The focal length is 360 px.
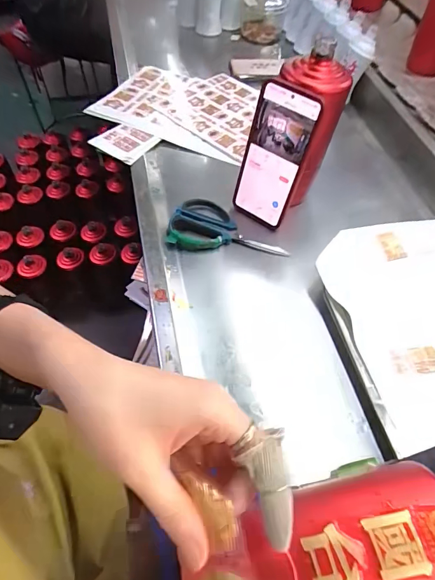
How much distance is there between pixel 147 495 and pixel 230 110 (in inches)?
27.61

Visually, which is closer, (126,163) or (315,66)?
(315,66)

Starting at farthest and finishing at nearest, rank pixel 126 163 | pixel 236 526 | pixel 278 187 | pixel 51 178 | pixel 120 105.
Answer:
pixel 51 178 > pixel 120 105 > pixel 126 163 > pixel 278 187 > pixel 236 526

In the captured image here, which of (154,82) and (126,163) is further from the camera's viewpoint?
(154,82)

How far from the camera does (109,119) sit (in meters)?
0.669

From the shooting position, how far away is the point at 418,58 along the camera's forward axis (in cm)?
78.1

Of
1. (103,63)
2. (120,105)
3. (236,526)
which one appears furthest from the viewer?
(103,63)

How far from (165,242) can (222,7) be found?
767 millimetres

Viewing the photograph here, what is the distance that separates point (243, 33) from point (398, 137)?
1.769 feet

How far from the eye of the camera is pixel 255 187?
0.514m

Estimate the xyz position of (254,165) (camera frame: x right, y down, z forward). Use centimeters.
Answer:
(4.8, -16.3, 49.8)

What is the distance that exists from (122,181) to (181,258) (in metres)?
0.871

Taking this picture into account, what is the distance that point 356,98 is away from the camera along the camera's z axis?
80.6cm

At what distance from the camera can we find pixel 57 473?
403 mm

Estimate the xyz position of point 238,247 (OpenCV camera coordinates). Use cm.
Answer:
(2.8, -5.6, 50.4)

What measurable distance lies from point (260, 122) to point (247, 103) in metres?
0.312

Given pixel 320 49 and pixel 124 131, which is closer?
pixel 320 49

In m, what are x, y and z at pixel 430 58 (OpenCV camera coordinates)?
(0.427, -0.463, 0.785)

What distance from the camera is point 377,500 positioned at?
21.3 centimetres

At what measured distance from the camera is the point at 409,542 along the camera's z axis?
0.634 ft

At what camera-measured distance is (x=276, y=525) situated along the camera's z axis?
0.605 feet

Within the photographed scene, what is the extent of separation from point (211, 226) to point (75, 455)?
342 mm

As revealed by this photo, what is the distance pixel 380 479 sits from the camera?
0.230 metres
